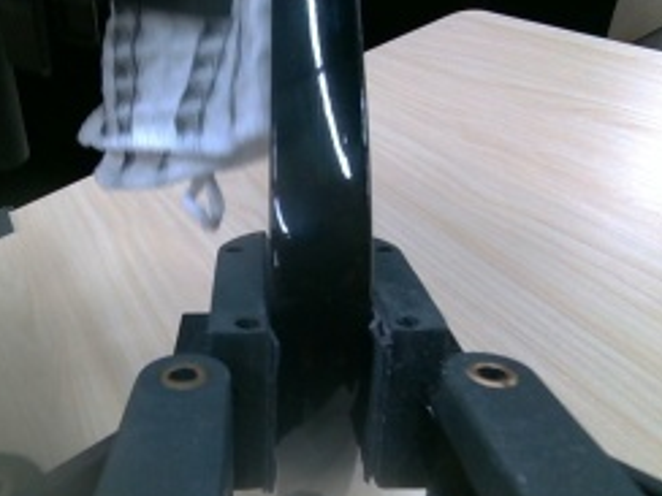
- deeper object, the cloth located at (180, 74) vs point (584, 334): Point (584, 334)
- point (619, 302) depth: 0.318m
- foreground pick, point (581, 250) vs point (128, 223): Point (581, 250)
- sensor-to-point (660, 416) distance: 0.268m
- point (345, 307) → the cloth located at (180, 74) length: 0.134m
